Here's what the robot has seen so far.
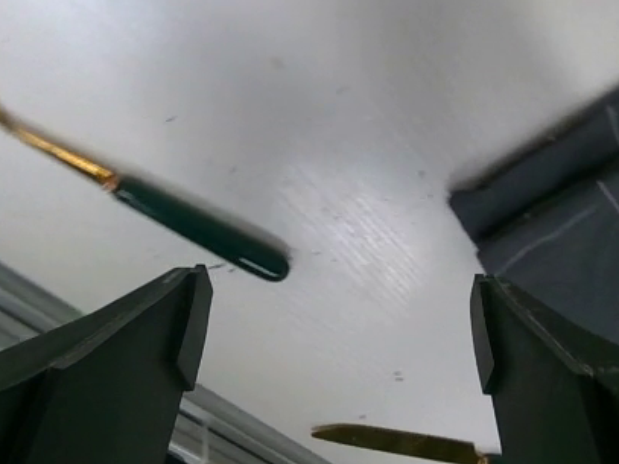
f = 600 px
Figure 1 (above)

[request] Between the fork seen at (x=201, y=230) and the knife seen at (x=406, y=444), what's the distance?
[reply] Around 7.8 in.
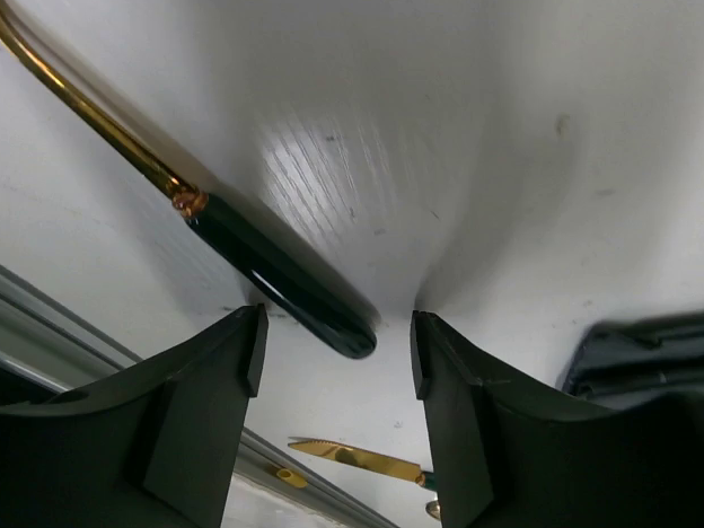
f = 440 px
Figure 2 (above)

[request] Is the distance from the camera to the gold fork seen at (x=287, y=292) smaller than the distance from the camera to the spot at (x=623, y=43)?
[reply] No
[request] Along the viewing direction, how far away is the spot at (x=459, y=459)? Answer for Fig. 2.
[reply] Somewhere near 3.4 in.
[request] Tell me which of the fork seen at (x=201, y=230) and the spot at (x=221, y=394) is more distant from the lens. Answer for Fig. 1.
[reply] The spot at (x=221, y=394) is more distant.
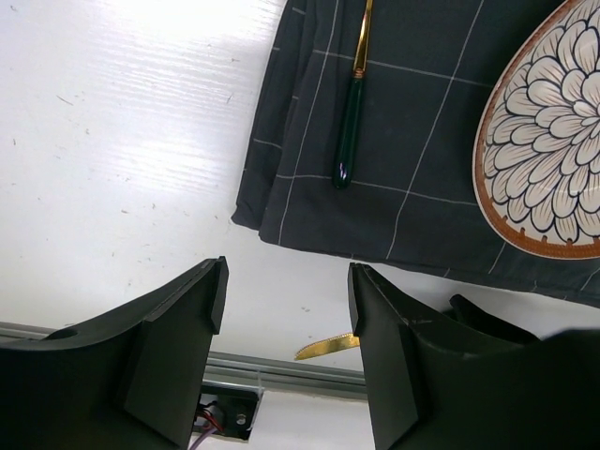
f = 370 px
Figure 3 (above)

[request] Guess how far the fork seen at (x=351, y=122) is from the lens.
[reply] 10.1 in from the camera.
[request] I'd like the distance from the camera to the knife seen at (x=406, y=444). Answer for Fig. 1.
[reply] About 14.5 in.
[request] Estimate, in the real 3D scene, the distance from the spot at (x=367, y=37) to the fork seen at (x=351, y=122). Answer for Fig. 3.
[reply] Close to 2.1 in.
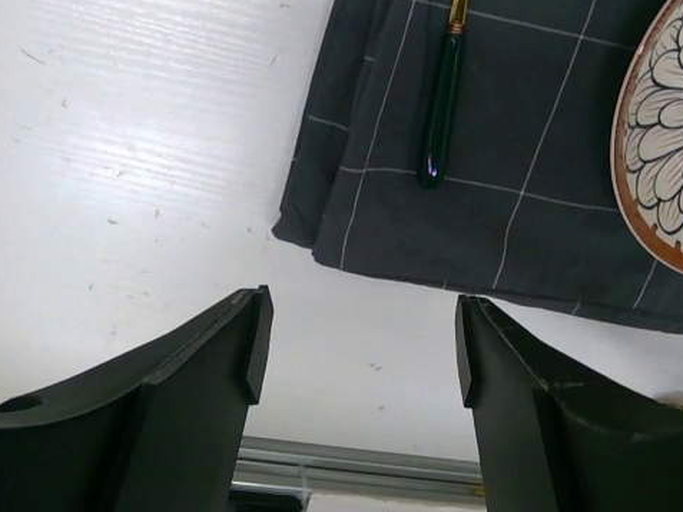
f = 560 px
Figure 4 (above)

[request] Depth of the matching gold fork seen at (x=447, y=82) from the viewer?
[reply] 10.9 in from the camera.
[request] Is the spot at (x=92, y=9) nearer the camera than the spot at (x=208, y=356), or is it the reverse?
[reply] The spot at (x=208, y=356) is closer to the camera.
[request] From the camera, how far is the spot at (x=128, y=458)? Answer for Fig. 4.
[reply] Around 3.1 in.
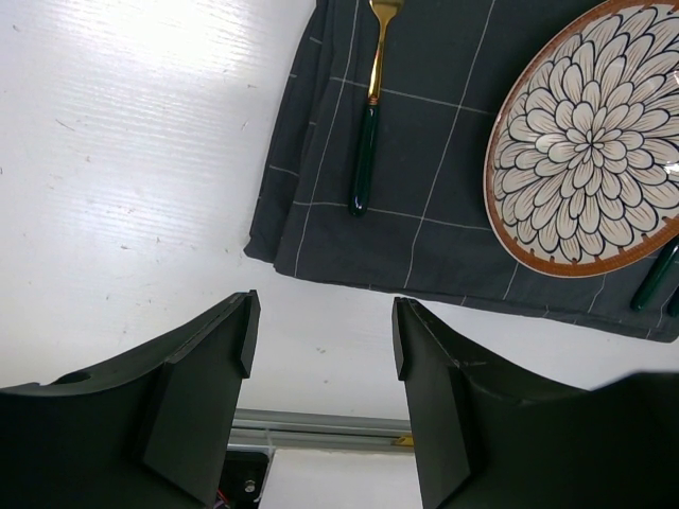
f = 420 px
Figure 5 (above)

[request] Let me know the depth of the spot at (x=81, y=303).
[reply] About 13.1 in from the camera.
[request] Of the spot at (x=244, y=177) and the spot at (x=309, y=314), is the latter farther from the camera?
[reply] Yes
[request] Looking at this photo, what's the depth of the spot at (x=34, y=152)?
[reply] Maybe 10.9 in.
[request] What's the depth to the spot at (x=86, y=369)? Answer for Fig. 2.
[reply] Close to 7.2 in.
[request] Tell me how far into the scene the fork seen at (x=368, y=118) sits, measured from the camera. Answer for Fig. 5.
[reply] I'd estimate 11.4 in.
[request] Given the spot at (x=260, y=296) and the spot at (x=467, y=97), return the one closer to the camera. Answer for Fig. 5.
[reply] Closer: the spot at (x=467, y=97)
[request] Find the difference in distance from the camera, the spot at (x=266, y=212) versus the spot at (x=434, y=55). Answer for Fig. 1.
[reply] The spot at (x=266, y=212) is 1.8 in farther back.
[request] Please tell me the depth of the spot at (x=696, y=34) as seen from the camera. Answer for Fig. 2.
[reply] Around 3.2 in.
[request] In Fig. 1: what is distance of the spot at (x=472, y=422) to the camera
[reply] Maybe 14.0 in.
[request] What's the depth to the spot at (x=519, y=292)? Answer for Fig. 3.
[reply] Approximately 14.1 in.
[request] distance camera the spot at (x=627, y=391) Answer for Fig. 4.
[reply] The spot at (x=627, y=391) sits about 3.2 in away.
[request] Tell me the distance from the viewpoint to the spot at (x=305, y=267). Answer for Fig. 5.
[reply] About 13.0 in from the camera.
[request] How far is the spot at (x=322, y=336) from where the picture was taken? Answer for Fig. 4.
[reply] Roughly 14.6 in from the viewpoint.
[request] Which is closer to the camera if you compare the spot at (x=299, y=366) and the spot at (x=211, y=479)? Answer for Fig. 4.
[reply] Looks like the spot at (x=211, y=479).
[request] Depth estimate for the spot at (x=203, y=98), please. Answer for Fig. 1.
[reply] 9.1 in, roughly.
